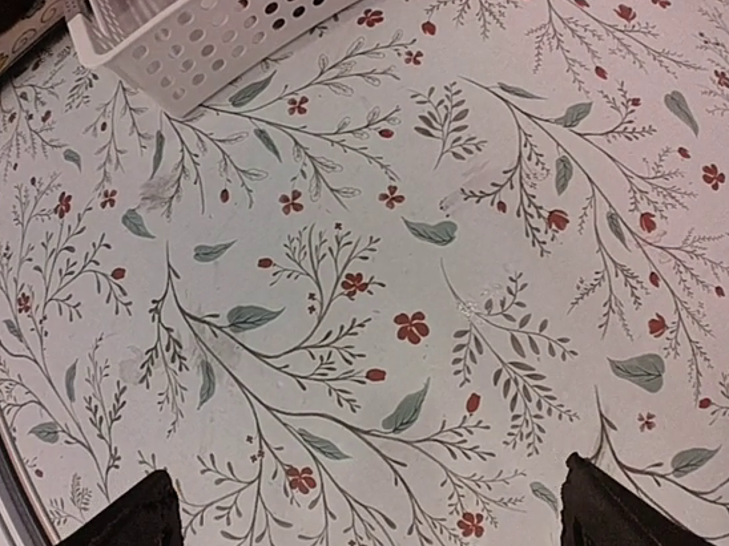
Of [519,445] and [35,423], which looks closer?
[519,445]

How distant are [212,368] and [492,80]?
22.7 cm

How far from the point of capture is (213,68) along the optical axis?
0.806ft

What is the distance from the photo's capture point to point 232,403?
22.6 cm

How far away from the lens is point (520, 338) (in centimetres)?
21.1

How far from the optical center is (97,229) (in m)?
0.263

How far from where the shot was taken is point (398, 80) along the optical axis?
0.819 ft

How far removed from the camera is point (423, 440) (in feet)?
0.682

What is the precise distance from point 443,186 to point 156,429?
0.209 metres

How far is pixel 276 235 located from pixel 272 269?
1.8 cm

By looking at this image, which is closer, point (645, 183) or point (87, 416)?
point (645, 183)

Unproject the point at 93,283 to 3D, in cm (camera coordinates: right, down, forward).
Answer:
(-17.3, 0.7, 25.5)

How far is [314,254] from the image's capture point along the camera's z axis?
235 millimetres

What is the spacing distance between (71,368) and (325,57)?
10.11 inches

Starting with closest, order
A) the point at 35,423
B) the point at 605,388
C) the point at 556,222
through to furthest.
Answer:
the point at 605,388 < the point at 556,222 < the point at 35,423

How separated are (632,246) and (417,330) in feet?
0.403

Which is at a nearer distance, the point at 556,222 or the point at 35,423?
the point at 556,222

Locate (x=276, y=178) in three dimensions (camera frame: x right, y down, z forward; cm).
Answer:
(-5.0, -5.3, 24.8)

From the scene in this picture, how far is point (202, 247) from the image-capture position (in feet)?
0.810

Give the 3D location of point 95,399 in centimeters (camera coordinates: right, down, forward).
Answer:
(-16.6, 7.9, 23.9)

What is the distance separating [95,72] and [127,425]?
0.273m

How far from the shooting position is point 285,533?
0.681 feet

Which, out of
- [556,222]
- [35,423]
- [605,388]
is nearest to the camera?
[605,388]
